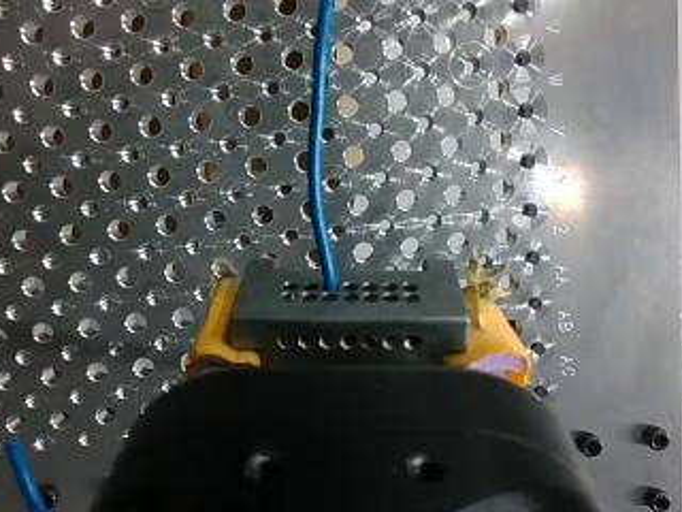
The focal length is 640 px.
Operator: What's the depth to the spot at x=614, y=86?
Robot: 26.9 centimetres
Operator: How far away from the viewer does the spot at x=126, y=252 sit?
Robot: 28.4 centimetres
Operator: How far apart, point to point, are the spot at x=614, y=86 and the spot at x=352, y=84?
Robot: 10.9 centimetres
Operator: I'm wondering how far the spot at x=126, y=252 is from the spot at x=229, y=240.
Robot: 4.5 centimetres
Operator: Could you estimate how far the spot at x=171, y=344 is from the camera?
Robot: 29.2 centimetres
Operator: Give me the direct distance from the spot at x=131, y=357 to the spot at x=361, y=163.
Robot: 13.7 centimetres
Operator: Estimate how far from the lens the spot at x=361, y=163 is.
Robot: 27.6 centimetres
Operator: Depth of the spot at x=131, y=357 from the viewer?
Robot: 29.4 centimetres
